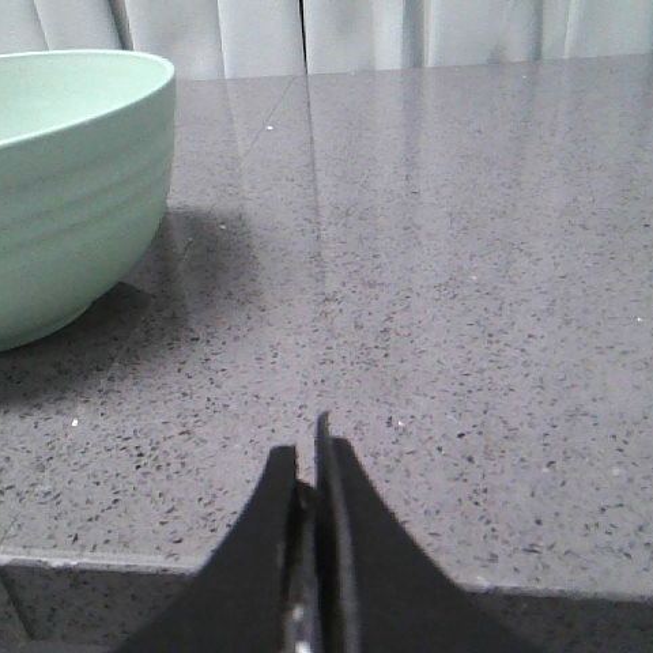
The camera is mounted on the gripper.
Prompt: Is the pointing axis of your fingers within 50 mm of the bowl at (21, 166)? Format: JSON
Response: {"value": false}

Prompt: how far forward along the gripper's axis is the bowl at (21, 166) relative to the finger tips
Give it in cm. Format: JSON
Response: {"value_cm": 11.1}

